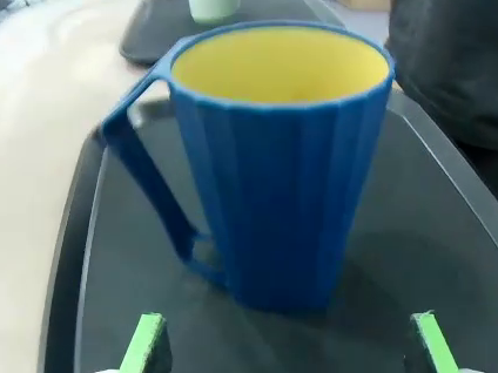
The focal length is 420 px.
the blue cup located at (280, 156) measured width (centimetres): 10
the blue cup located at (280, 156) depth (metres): 0.13
